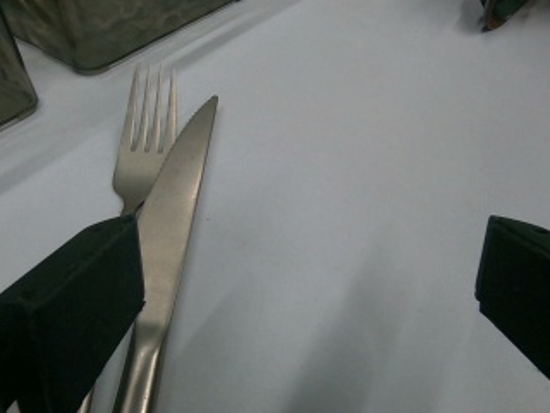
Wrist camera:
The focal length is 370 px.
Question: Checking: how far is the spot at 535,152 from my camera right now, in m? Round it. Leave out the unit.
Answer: 0.22

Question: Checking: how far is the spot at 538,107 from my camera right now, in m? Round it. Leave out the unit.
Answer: 0.25

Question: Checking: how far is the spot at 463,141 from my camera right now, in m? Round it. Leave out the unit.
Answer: 0.21

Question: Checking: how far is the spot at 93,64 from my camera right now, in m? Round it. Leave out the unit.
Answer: 0.20

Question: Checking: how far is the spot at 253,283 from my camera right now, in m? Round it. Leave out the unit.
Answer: 0.14

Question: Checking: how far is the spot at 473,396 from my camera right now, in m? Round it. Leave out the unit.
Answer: 0.13

